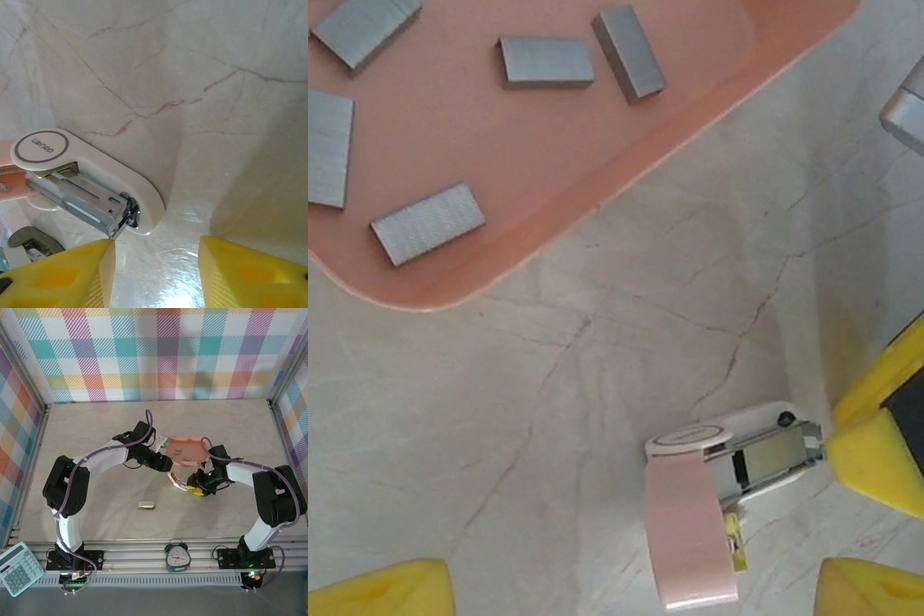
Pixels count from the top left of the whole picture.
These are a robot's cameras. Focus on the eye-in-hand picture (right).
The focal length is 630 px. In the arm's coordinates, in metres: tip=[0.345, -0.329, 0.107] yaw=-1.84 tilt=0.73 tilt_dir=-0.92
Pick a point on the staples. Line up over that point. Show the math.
Staples: pixel (427, 224)
Spot straight below the gripper: (480, 516)
Offset right in the picture ≈ -0.018 m
Offset up in the picture ≈ 0.075 m
Picture right, in the arm's axes = (cos(yaw), sin(yaw)) = (cos(-1.84), sin(-1.84)) = (-0.266, -0.964)
Picture up, in the arm's axes = (-sin(yaw), cos(yaw)) = (0.964, -0.266)
Move = offset right × picture right + offset up × picture up = -0.018 × (-0.266, -0.964) + 0.075 × (0.964, -0.266) = (0.077, -0.003) m
Target = tip + move = (0.345, -0.329) + (0.077, -0.003) = (0.422, -0.332) m
Distance to move = √(0.077² + (-0.003)²) = 0.077 m
Lined up before moving (within 0.02 m)? 0.077 ≥ 0.02, so no
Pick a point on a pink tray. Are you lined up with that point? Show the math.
Pink tray: pixel (703, 92)
Spot straight below the gripper: (480, 516)
Offset right in the picture ≈ 0.069 m
Offset up in the picture ≈ 0.133 m
Picture right, in the arm's axes = (cos(yaw), sin(yaw)) = (cos(-1.84), sin(-1.84)) = (-0.266, -0.964)
Picture up, in the arm's axes = (-sin(yaw), cos(yaw)) = (0.964, -0.266)
Move = offset right × picture right + offset up × picture up = 0.069 × (-0.266, -0.964) + 0.133 × (0.964, -0.266) = (0.110, -0.102) m
Target = tip + move = (0.345, -0.329) + (0.110, -0.102) = (0.455, -0.431) m
Distance to move = √(0.110² + (-0.102)²) = 0.150 m
Lined up (within 0.02 m)? 0.150 ≥ 0.02, so no
